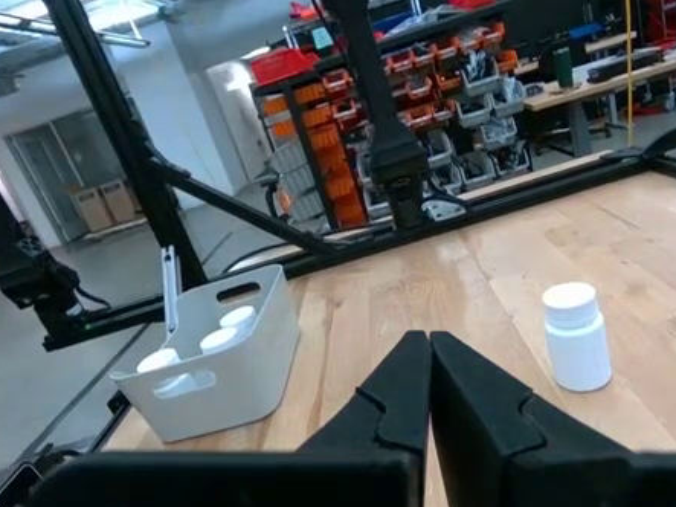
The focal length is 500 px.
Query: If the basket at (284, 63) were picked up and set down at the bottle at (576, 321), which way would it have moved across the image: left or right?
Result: right
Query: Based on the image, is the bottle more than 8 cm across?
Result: no
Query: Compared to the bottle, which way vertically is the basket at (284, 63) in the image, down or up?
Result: up
